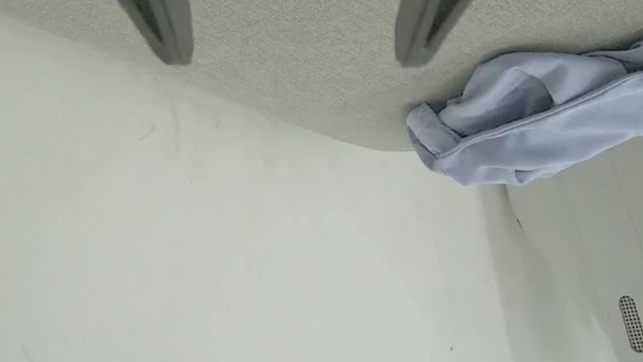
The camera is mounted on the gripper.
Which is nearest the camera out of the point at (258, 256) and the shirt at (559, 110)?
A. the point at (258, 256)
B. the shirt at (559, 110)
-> B
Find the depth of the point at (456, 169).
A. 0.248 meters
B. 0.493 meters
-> B
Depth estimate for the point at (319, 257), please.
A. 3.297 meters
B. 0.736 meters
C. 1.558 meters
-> B
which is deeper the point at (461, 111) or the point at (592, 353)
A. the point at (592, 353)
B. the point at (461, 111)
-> A
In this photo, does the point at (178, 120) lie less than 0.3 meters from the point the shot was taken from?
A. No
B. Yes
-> A
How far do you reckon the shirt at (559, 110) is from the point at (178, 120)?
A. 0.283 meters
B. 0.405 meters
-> B
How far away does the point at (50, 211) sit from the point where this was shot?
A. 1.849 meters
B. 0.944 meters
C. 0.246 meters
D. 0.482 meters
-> D
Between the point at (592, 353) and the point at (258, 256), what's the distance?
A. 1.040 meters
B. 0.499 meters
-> A
